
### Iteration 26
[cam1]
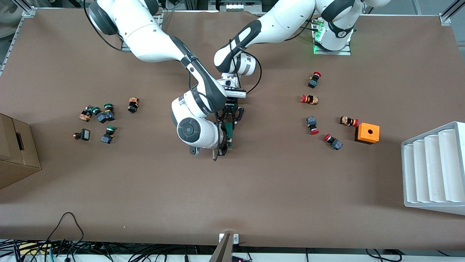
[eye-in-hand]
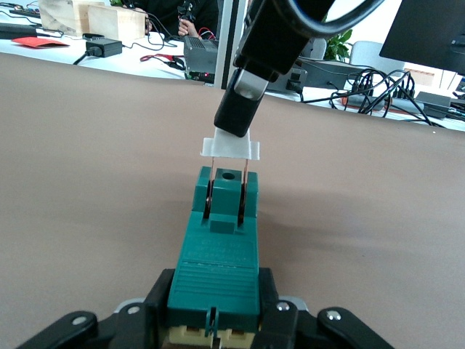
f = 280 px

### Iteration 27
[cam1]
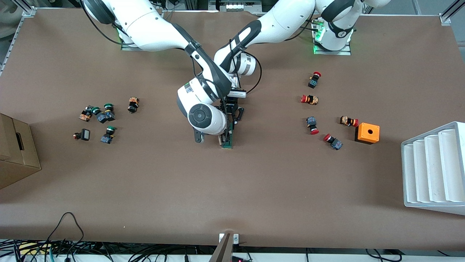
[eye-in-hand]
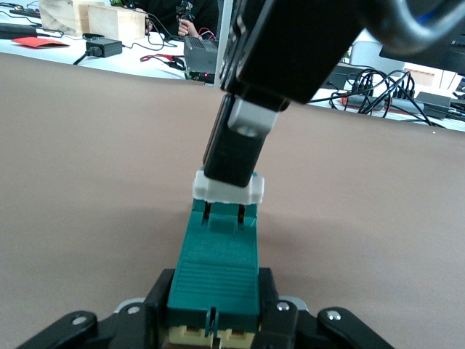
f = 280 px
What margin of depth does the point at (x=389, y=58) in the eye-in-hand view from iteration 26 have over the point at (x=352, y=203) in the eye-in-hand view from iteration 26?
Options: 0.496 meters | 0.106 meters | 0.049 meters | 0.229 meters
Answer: 0.496 meters
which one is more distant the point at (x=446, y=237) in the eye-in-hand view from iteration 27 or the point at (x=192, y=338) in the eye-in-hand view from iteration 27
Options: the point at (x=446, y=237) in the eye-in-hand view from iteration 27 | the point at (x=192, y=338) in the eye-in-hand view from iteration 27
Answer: the point at (x=446, y=237) in the eye-in-hand view from iteration 27

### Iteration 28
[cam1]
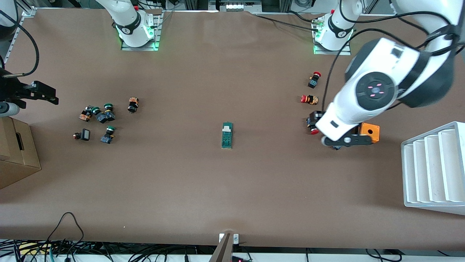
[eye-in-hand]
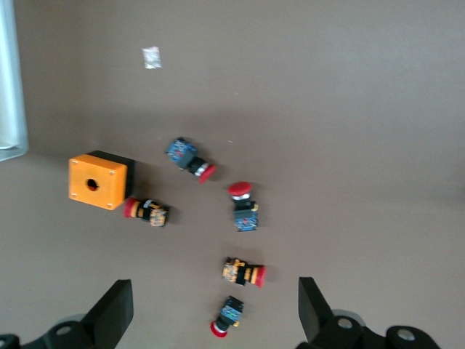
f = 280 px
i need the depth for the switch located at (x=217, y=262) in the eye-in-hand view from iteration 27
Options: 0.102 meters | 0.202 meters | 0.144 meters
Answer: 0.144 meters
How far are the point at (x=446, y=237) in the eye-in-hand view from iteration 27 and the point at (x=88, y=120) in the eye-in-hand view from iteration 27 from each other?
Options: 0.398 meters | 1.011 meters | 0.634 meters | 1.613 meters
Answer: 0.398 meters
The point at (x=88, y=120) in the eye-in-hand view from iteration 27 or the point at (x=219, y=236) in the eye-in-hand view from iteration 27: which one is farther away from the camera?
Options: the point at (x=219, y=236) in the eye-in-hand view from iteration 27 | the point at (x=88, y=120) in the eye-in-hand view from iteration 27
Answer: the point at (x=88, y=120) in the eye-in-hand view from iteration 27
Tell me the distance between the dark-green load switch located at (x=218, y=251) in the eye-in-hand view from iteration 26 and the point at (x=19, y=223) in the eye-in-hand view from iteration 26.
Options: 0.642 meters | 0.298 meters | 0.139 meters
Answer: 0.139 meters
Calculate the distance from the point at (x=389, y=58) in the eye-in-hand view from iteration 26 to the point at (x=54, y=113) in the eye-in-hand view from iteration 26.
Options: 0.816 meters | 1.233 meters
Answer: 0.816 meters
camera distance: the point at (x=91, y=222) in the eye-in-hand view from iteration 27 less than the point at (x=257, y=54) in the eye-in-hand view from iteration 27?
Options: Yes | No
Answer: No
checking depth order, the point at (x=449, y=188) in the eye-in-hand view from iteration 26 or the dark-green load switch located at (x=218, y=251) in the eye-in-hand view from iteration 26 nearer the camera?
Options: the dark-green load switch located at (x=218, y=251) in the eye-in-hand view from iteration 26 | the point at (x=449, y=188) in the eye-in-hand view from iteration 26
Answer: the dark-green load switch located at (x=218, y=251) in the eye-in-hand view from iteration 26
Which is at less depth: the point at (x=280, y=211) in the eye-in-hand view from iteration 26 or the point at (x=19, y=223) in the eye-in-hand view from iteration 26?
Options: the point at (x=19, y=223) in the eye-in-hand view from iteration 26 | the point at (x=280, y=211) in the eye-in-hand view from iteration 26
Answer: the point at (x=19, y=223) in the eye-in-hand view from iteration 26
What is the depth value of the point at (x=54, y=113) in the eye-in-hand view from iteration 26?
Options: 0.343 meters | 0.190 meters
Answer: 0.343 meters
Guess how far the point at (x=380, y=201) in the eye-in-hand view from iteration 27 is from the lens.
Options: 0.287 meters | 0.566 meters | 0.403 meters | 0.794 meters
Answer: 0.287 meters
